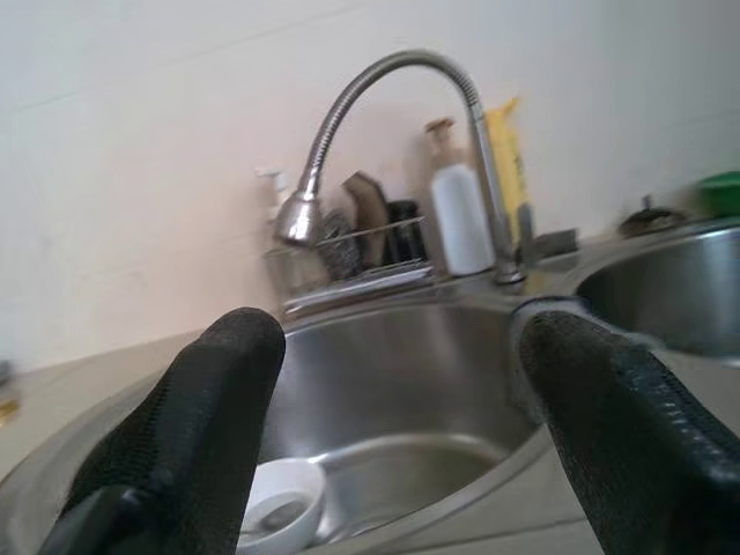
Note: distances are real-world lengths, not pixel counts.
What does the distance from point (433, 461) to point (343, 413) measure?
0.11 metres

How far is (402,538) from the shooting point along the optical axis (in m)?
0.18

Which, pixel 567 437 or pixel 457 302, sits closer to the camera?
pixel 567 437

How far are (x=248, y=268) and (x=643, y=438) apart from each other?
59.4 centimetres

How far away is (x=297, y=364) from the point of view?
1.717ft

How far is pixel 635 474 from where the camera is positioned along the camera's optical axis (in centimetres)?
6.6

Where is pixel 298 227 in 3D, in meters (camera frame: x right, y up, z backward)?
(-0.057, 0.037, -0.363)

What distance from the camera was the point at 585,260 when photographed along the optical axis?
51.9cm

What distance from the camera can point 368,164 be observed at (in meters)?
0.60

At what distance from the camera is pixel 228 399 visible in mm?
70

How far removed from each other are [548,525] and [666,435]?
0.407 ft

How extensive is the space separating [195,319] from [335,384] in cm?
23.6

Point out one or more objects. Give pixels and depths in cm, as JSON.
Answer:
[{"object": "white bowl", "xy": [278, 520], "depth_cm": 41.9}]

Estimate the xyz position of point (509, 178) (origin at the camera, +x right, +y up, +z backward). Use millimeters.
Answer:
(161, 114, -553)

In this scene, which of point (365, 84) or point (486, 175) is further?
point (486, 175)

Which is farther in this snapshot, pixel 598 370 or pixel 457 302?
pixel 457 302

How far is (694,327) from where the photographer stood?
19.76 inches

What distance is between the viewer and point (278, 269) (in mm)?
587
